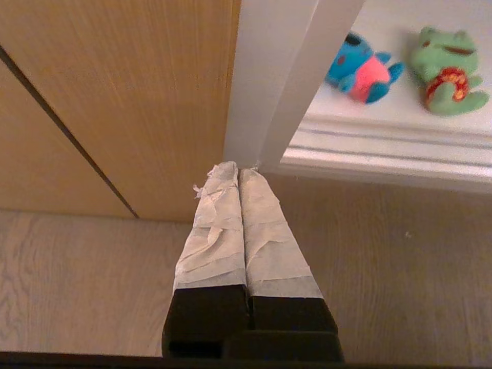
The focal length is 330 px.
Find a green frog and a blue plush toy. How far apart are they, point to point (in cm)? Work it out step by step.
Green frog: at (443, 57), depth ≈ 62.4 cm
Blue plush toy: at (359, 75), depth ≈ 62.2 cm
Difference across the image ≈ 16.6 cm
Depth difference = 62.4 - 62.2 = 0.2 cm
Straight-line distance = sqrt(difference across the image^2 + depth difference^2) = sqrt(16.6^2 + 0.2^2) = 16.6 cm
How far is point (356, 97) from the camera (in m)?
0.65
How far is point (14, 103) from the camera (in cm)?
27.0
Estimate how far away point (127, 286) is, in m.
0.64
